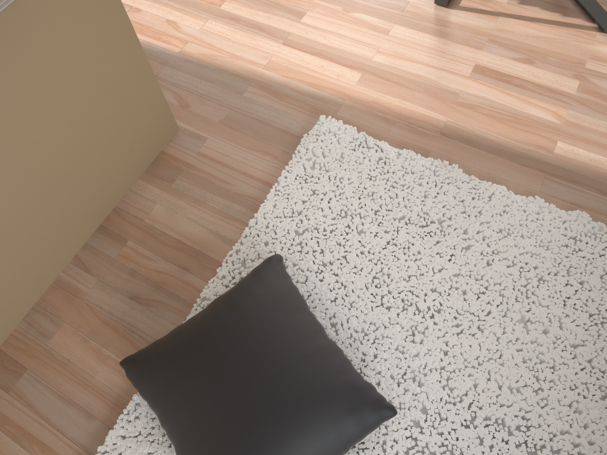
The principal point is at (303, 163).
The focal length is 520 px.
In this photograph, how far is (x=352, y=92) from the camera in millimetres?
2226

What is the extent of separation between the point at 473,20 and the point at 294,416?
187cm

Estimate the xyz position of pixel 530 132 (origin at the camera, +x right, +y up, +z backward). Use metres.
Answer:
(0.89, 0.12, -2.05)

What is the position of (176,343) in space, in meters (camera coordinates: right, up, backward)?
(-0.37, -0.53, -1.52)

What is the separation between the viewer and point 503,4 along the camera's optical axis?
96.6 inches

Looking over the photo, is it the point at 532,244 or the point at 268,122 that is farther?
the point at 268,122

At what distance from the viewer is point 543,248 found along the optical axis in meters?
1.75

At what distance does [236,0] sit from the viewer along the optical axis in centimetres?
261

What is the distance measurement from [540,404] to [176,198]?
1.38 m

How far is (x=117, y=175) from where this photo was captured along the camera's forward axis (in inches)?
76.5

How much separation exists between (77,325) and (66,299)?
0.36ft

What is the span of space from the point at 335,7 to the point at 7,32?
5.13 feet

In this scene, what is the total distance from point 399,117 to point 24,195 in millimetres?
1385

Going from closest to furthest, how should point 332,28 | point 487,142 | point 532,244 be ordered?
point 532,244 < point 487,142 < point 332,28

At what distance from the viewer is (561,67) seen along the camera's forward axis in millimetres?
2217

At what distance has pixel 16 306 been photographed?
1734mm

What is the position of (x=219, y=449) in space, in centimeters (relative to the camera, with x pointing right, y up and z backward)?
(-22, -74, -135)

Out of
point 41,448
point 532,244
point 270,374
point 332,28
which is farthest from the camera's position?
point 332,28

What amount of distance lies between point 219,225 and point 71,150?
57 cm

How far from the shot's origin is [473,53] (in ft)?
7.55

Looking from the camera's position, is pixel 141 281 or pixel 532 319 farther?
pixel 141 281

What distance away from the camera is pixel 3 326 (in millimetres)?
1712

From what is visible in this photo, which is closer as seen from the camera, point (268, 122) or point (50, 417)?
point (50, 417)
